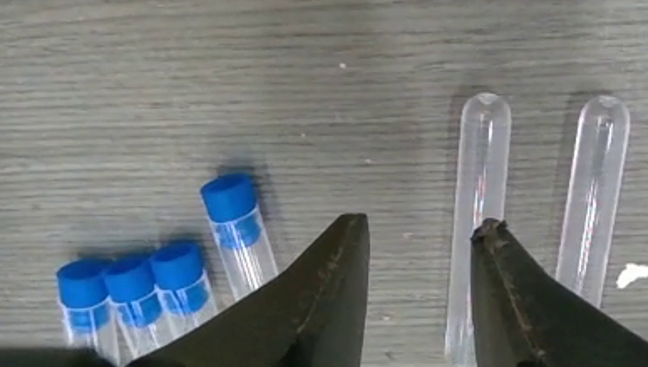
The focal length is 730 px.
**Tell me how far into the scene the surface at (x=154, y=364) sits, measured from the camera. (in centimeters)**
Roughly 8.0 centimeters.

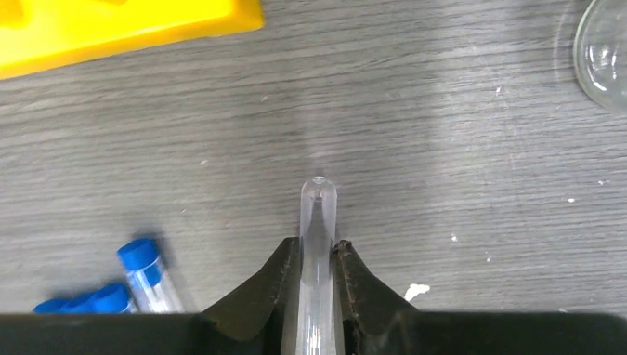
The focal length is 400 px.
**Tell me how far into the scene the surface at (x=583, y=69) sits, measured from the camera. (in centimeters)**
Roughly 13.1 centimeters.

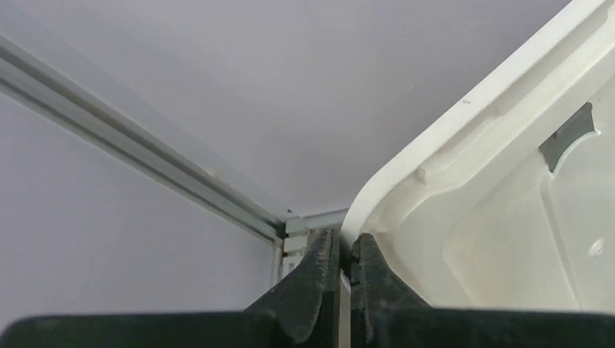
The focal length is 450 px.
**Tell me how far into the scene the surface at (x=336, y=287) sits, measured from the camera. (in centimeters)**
Roughly 9.9 centimeters.

